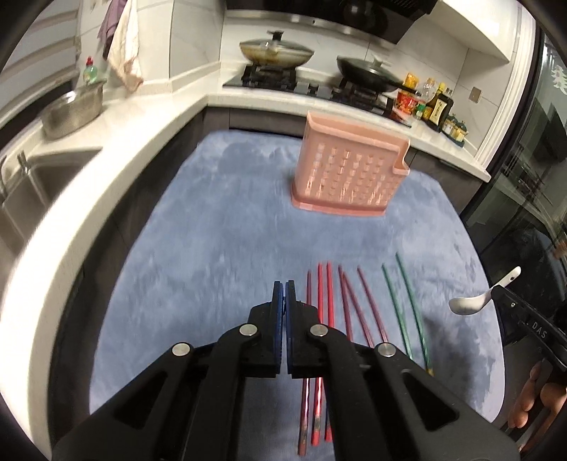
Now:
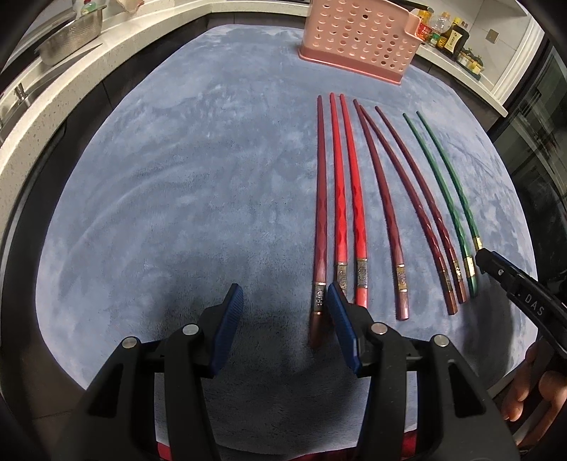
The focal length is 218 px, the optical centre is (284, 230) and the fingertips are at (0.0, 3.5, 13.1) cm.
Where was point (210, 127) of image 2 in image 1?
[223, 317]
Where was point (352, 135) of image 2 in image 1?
[333, 315]
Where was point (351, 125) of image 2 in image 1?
[334, 302]
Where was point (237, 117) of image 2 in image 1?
[243, 307]
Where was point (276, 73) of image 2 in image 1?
[272, 235]
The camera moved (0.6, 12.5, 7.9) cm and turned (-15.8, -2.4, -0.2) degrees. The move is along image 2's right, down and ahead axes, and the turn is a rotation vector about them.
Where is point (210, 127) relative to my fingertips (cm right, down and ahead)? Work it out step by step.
Same point in image 1: (223, 317)
Lens distortion: too large to triangulate
Estimated depth ≈ 17.5 cm
Right of the camera ≈ -6.7 cm
Down from the camera ≈ -9.3 cm
Offset = (right, down, depth) − fingertips = (-6.7, -9.3, 17.5) − (0.0, 3.5, 13.1) = (-6.7, -12.8, 4.4) cm
Between the fingers? no
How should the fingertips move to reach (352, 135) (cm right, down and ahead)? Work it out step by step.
Same point in image 1: (333, 315)
Lens distortion: too large to triangulate
Estimated depth ≈ 19.3 cm
Right of the camera ≈ 6.8 cm
Down from the camera ≈ -9.3 cm
Offset = (right, down, depth) − fingertips = (6.8, -9.3, 19.3) − (0.0, 3.5, 13.1) = (6.8, -12.8, 6.2) cm
Between the fingers? no
